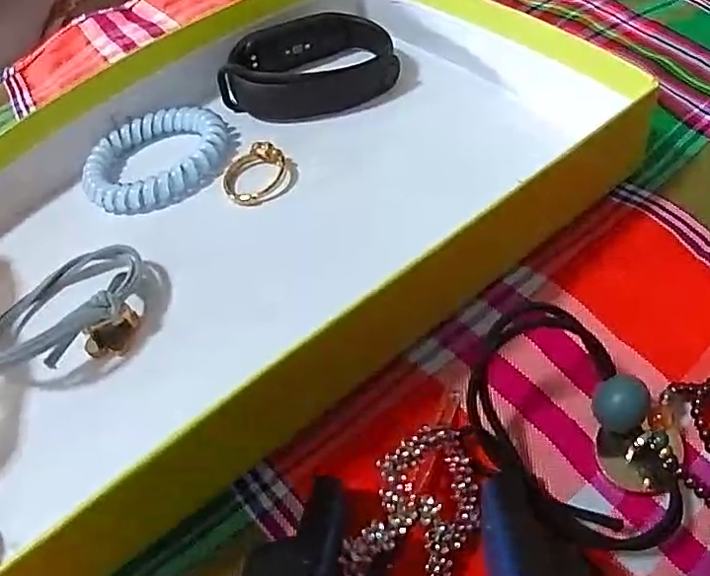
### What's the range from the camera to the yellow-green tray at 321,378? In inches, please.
Roughly 5.0 in

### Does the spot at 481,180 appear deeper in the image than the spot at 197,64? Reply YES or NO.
NO

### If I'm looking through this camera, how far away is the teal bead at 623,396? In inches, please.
Roughly 4.7 in

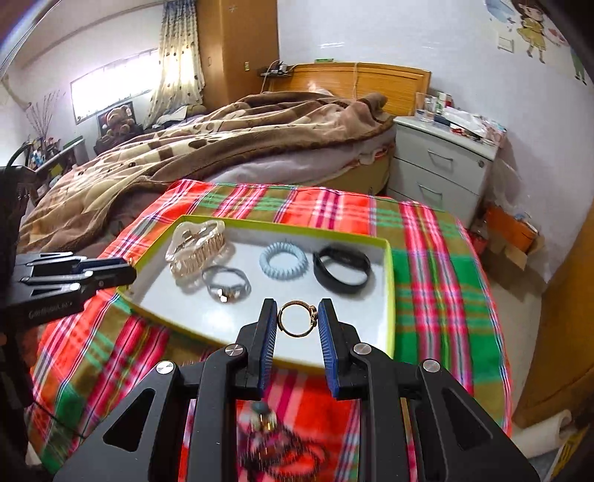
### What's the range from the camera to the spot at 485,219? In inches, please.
Roughly 28.6 in

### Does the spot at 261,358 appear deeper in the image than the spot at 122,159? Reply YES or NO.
NO

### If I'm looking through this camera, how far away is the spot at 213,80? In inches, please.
Roughly 65.1 in

